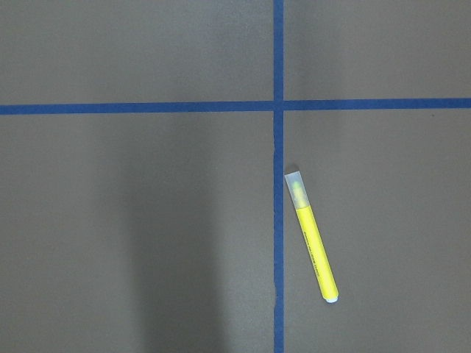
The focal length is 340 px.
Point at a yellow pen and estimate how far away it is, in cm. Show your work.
Pixel: (329, 290)
Opposite edges: (292, 172), (332, 302)
Apparent size = sqrt((332 - 292)**2 + (302 - 172)**2) = 136 px
True size ~ 13.7 cm
Distance = focal length * true size / apparent size = 340 * 13.7 / 136 = 34.2 cm
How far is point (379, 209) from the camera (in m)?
0.346
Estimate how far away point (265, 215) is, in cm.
35.1
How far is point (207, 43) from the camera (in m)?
0.345
